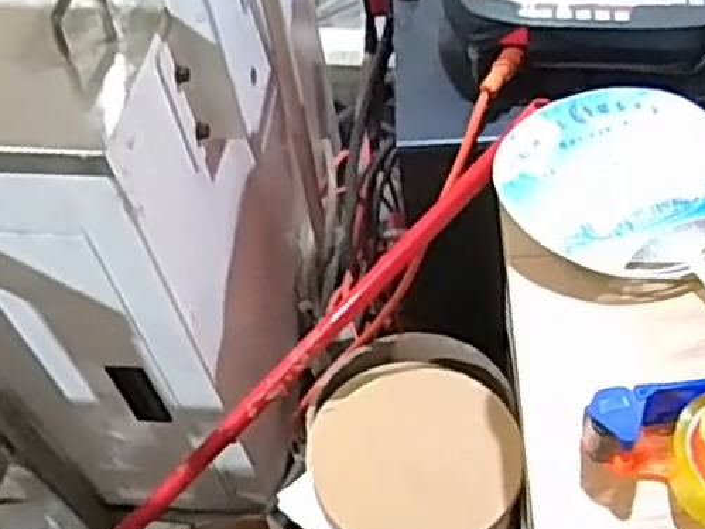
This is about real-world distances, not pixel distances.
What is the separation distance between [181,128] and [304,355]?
240mm

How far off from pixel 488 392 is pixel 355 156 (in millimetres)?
477

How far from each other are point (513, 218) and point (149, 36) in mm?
336

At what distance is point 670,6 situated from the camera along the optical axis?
33.58 inches

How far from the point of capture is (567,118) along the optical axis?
827mm

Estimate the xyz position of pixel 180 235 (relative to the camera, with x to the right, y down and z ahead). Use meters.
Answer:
(-0.151, -0.025, 0.894)

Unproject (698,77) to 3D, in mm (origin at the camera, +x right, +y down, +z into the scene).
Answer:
(338, -183, 881)

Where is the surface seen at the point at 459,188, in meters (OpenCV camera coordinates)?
(0.105, -0.071, 0.884)

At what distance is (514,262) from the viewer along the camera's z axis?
2.597 feet

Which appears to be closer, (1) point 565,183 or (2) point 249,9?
(1) point 565,183

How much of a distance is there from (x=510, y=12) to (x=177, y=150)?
0.33 metres

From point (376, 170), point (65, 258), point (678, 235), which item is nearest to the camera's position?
point (678, 235)

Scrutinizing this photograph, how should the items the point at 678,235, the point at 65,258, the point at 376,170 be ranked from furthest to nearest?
the point at 376,170 > the point at 65,258 > the point at 678,235

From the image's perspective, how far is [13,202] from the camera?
808 millimetres

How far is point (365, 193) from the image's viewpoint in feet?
4.09

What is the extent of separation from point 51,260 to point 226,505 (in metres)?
0.47

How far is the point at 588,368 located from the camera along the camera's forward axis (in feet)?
2.35

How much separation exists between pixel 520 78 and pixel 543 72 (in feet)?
0.07

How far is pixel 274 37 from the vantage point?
0.97 metres

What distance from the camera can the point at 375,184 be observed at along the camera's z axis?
123.7 cm

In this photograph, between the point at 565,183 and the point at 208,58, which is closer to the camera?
the point at 565,183

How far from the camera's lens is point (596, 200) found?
78.0 cm
